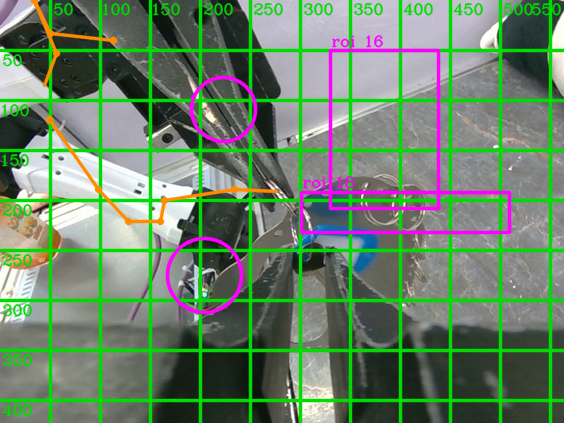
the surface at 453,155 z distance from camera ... 57.0 cm
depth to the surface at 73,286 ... 71.2 cm
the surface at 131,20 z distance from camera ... 15.4 cm
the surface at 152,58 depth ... 15.7 cm
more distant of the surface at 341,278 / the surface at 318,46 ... the surface at 318,46
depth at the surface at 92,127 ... 74.1 cm
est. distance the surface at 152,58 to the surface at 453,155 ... 52.2 cm
